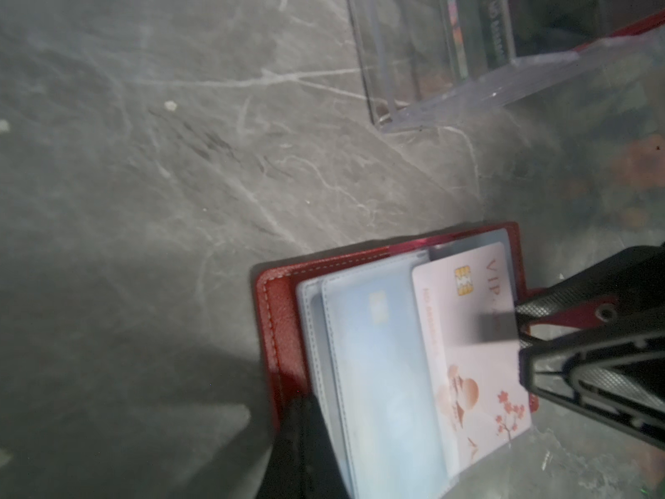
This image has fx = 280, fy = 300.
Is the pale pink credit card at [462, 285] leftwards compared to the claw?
No.
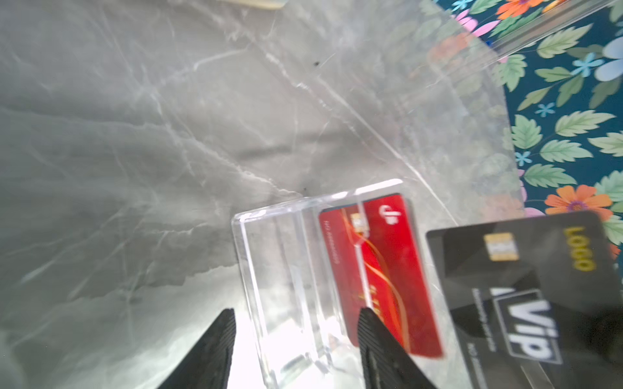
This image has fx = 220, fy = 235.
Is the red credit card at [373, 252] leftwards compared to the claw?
No.
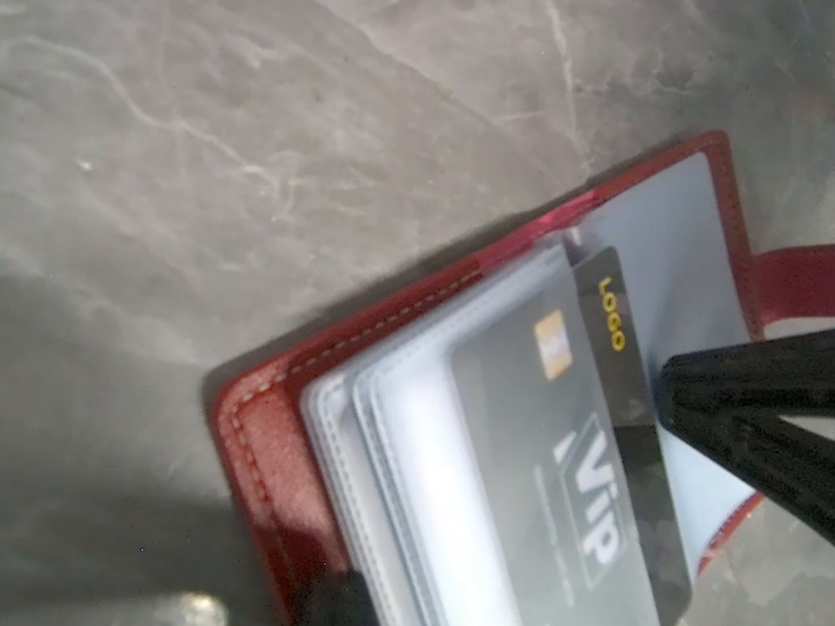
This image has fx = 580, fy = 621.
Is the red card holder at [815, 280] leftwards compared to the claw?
No.
